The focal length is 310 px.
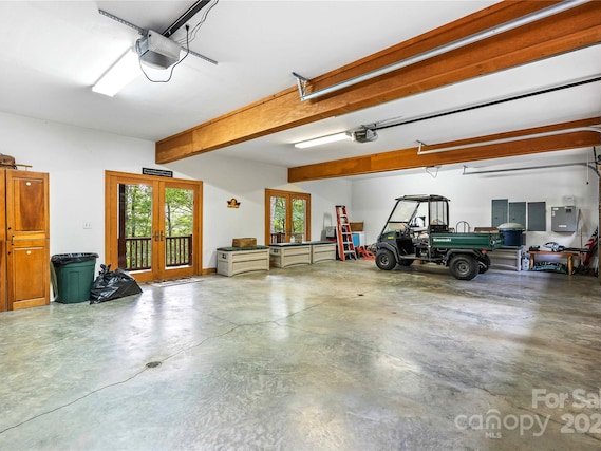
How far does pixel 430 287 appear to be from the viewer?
577 cm

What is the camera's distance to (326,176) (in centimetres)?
841

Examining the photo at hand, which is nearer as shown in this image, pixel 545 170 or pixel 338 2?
pixel 338 2

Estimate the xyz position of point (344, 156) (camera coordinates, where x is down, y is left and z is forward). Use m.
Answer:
(-1.69, -1.10, 7.56)

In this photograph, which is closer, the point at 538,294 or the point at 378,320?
the point at 378,320

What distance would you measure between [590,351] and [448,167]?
654cm

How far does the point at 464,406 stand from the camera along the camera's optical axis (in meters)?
2.10

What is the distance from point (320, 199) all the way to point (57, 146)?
7237mm

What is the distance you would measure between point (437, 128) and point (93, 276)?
241 inches

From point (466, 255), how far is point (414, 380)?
496 centimetres

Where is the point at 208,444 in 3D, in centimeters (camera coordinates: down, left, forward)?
(124, 52, 175)

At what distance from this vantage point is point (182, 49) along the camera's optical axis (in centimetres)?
273

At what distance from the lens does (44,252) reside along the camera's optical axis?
4.59 m

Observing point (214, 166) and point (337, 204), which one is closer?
point (214, 166)

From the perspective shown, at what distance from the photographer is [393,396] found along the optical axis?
221cm

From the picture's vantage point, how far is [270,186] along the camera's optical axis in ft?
28.9

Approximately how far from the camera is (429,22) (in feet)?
7.94

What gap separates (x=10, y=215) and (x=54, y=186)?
0.91m

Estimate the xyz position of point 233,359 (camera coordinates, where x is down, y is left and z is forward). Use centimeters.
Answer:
(122, 60, 280)

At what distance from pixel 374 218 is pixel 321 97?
838 centimetres

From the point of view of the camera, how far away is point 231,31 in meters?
2.55

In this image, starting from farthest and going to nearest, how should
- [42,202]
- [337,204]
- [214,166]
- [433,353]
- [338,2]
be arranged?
1. [337,204]
2. [214,166]
3. [42,202]
4. [433,353]
5. [338,2]

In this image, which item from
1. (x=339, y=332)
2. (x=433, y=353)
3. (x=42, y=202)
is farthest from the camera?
(x=42, y=202)
